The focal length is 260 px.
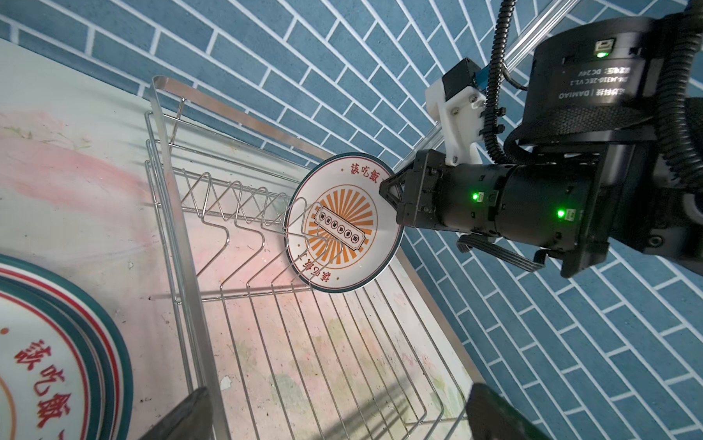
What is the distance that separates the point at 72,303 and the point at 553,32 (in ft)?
3.09

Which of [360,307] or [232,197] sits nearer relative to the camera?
[232,197]

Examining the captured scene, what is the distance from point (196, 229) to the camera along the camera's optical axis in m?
0.31

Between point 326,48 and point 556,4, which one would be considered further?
point 556,4

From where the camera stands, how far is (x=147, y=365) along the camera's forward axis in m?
0.19

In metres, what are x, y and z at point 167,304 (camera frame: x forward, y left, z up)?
(0.233, 0.175, -0.074)

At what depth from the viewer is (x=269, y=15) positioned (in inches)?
16.61

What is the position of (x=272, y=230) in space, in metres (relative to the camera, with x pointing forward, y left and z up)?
(0.392, 0.121, -0.017)

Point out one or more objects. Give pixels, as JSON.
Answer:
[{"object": "rectangular silver wire dish rack", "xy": [180, 224]}]

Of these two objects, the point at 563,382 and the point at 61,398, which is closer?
the point at 61,398

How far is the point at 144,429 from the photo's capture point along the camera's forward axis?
0.17 m

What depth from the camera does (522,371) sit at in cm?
58.1

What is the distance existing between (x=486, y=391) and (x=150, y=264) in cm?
29.3

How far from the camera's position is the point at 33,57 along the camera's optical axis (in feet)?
1.01

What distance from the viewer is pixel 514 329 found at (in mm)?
604

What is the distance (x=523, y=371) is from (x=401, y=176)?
56.7 centimetres

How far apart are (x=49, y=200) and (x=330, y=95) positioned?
0.46 metres

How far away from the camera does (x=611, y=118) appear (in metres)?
0.14
